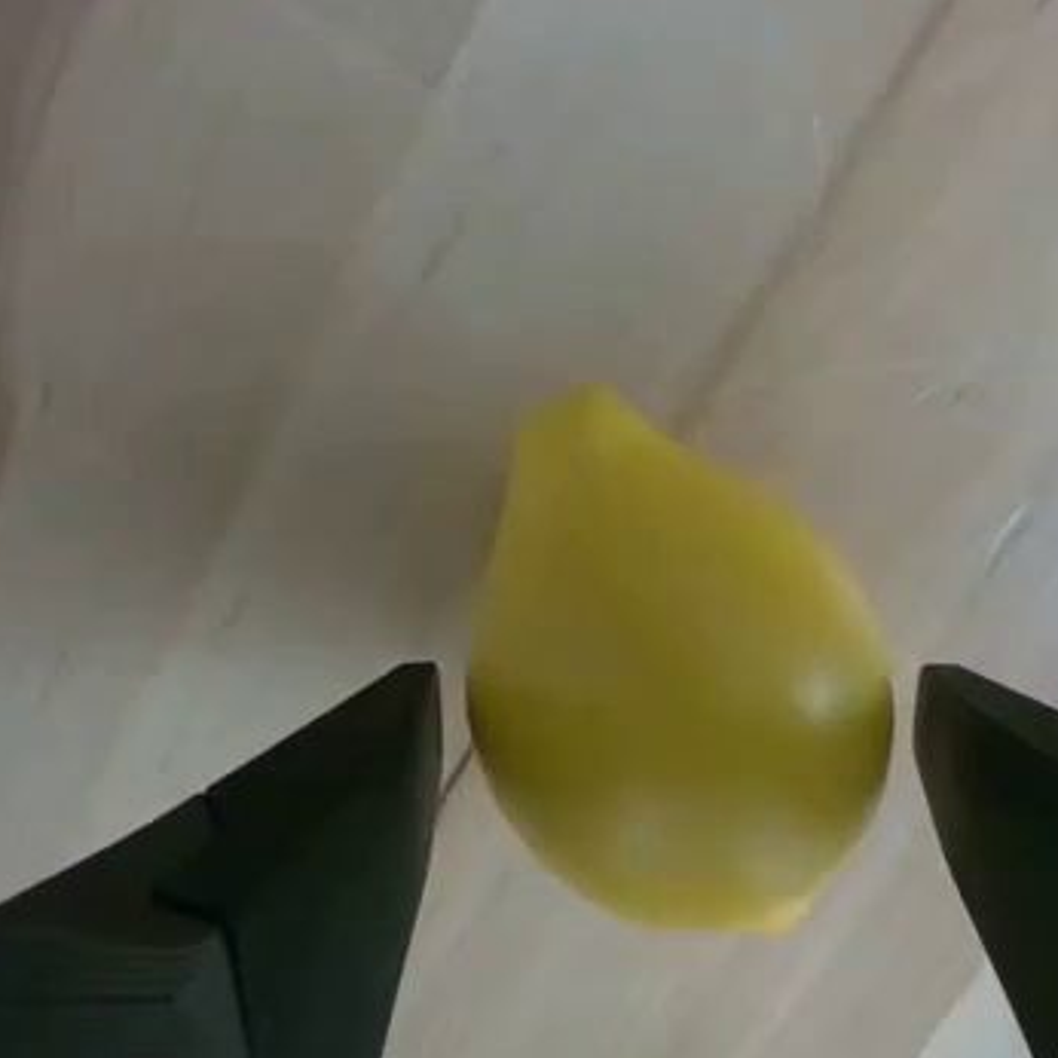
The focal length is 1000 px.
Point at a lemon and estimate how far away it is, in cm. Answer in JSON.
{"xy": [674, 671], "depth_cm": 9.6}
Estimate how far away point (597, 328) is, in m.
0.12
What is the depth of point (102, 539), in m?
0.12
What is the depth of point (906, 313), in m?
0.13
